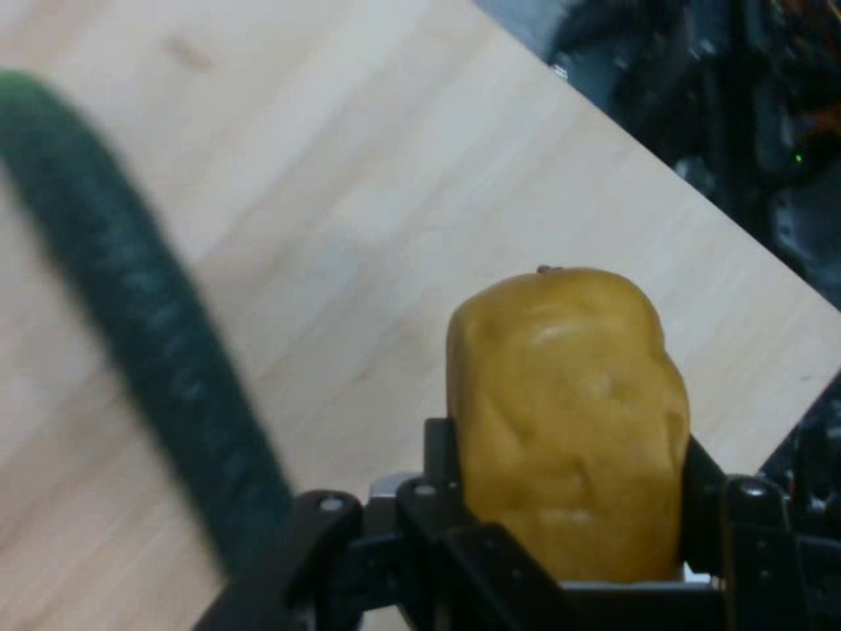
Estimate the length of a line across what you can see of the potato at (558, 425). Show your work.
True span ≈ 4.5 cm
Opposite edges: (456, 425), (689, 425)
Span in the image = 689 - 456 = 233 px
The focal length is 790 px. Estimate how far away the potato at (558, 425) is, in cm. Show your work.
Depth = focal length * true span / span in the image = 790 * 4.5 / 233 = 15.3 cm
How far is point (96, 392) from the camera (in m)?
0.299
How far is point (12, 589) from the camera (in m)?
0.290
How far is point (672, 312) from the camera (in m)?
0.313
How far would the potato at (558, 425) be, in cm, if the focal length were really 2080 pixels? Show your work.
Depth = focal length * true span / span in the image = 2080 * 4.5 / 233 = 40.2 cm
